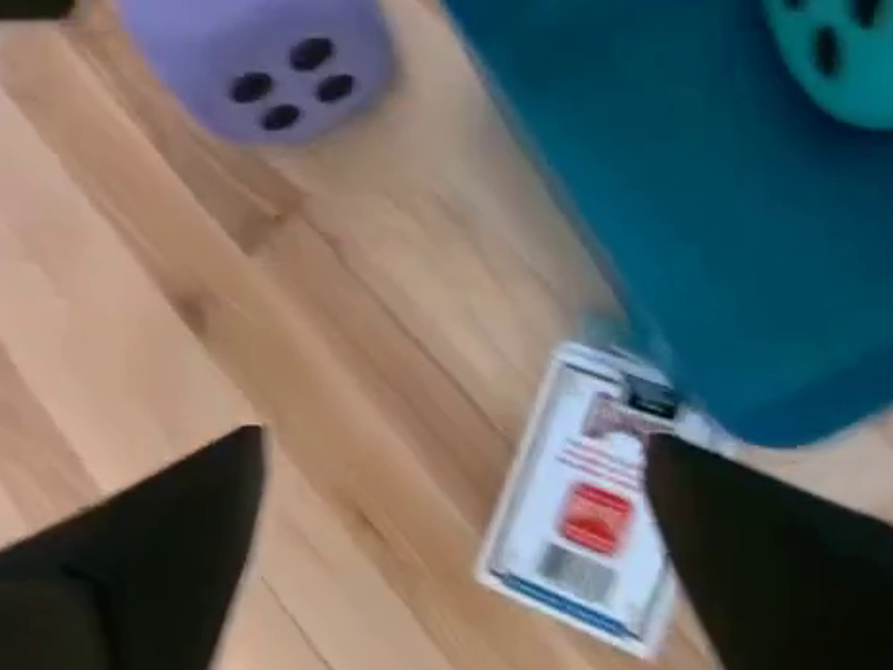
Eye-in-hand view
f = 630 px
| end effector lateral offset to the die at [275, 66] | 5.4 cm to the left |
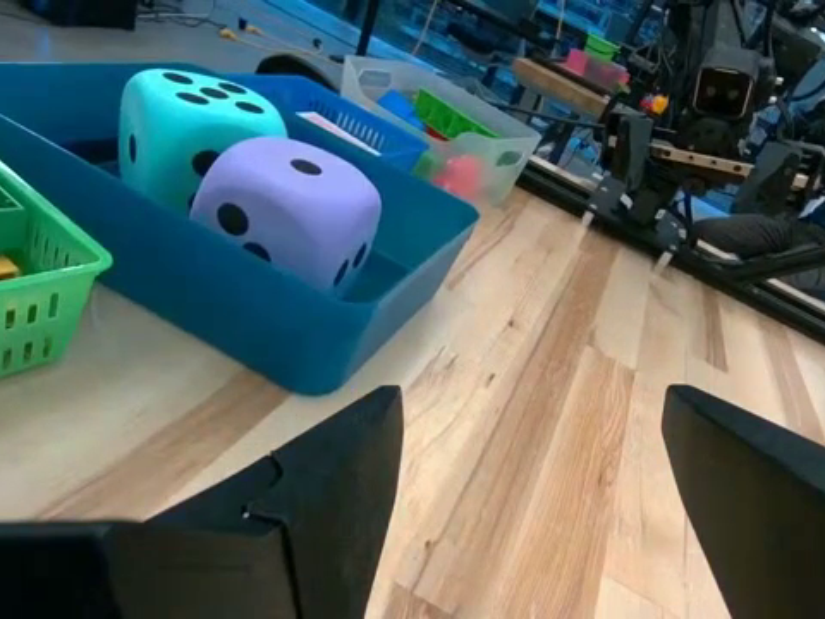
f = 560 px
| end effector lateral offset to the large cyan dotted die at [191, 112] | 17.9 cm to the left |
